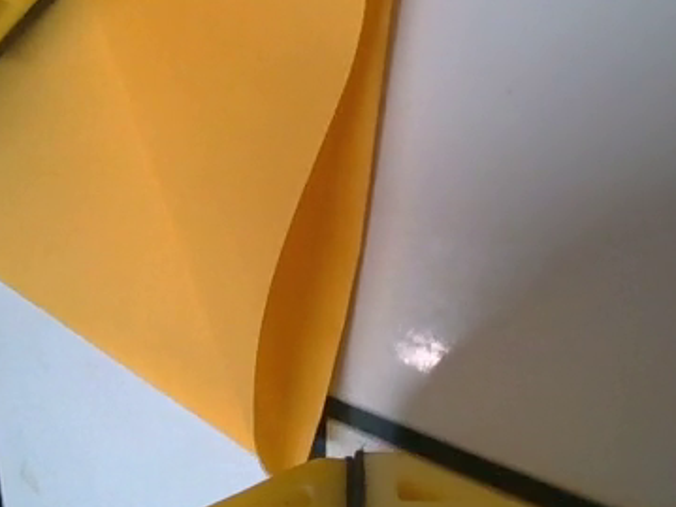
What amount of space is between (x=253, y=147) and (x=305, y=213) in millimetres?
12

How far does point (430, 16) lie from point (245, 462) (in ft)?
0.245

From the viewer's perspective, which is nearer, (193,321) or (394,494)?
(394,494)

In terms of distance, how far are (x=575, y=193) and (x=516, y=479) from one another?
0.116 feet

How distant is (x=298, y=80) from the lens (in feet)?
0.297

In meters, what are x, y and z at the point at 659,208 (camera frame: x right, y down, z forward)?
(0.031, -0.004, 0.070)

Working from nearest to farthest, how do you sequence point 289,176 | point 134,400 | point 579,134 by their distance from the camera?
point 579,134
point 289,176
point 134,400

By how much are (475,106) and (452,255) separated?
0.017m

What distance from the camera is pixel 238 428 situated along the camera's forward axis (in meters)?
0.114

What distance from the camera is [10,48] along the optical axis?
0.127 metres

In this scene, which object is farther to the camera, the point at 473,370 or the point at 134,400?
the point at 134,400

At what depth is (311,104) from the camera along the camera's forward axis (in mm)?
90

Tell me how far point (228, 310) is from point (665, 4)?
0.229 feet

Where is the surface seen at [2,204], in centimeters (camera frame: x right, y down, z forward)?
(-6.4, -0.9, 14.2)

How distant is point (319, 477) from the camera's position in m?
0.083

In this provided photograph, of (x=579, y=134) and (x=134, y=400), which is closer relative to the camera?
(x=579, y=134)

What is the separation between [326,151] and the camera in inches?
3.56

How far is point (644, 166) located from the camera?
0.070 m

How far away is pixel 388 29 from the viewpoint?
0.271ft

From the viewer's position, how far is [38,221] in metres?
0.135

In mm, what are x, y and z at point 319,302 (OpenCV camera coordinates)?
(-2, 6, 96)

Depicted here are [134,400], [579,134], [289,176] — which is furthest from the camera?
[134,400]
